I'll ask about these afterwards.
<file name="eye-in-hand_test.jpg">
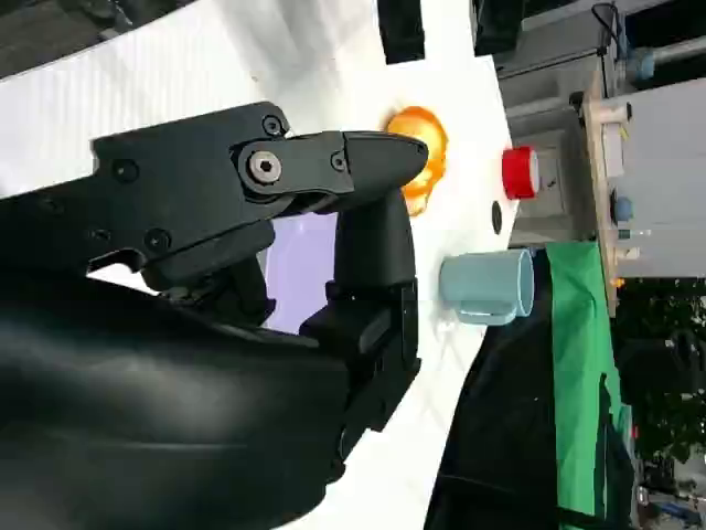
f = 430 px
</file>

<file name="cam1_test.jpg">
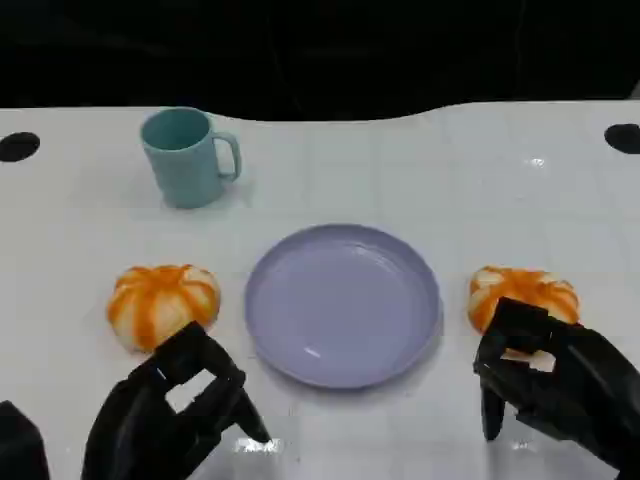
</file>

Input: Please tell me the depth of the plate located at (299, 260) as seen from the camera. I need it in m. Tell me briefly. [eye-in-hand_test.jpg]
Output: The camera is 0.307 m from the plate located at (299, 260).
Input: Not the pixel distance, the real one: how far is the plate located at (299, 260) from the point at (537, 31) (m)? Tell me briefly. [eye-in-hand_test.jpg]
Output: roughly 2.633 m
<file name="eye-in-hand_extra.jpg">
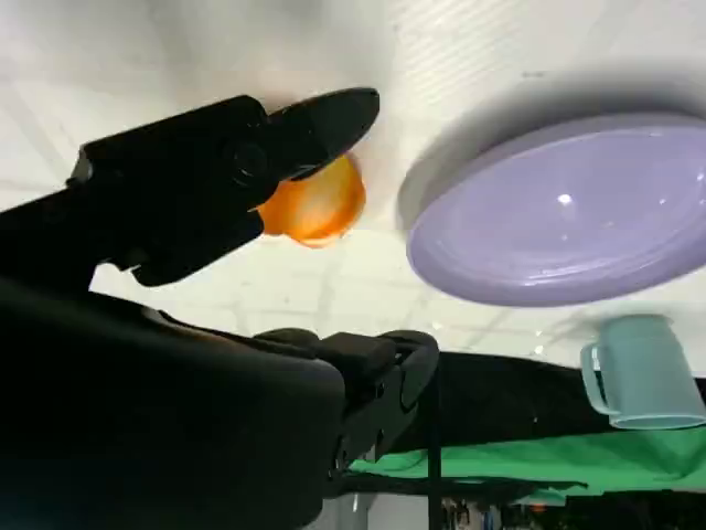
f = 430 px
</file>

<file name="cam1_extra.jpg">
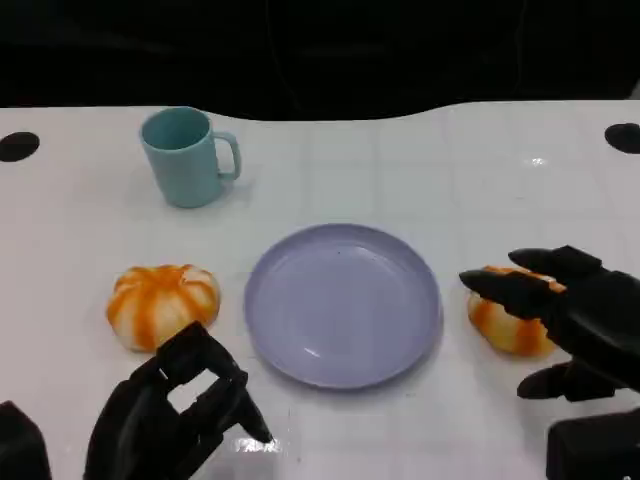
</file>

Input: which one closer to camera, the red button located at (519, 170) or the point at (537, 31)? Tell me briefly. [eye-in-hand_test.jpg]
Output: That's the red button located at (519, 170).
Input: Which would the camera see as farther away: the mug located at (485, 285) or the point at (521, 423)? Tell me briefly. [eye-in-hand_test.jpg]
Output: The point at (521, 423) is further away.
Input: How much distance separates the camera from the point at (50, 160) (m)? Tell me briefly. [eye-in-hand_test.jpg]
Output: 0.178 m or so.
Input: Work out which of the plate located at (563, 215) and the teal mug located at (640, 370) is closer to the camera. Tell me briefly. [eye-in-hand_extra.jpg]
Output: The plate is closer to the camera.
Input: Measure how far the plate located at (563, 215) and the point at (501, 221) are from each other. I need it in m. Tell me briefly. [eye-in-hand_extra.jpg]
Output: Approximately 0.038 m.
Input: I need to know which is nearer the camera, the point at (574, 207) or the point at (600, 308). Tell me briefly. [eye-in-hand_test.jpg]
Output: The point at (600, 308) is nearer.
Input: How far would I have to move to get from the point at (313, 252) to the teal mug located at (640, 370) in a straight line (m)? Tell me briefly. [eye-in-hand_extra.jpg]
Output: Roughly 0.314 m.
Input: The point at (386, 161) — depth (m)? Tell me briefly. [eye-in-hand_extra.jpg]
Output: It's 0.240 m away.
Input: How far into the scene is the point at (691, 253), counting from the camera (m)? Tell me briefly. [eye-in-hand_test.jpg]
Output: Maybe 2.256 m.
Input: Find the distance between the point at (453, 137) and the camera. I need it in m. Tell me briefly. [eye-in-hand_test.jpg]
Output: 0.576 m from the camera.
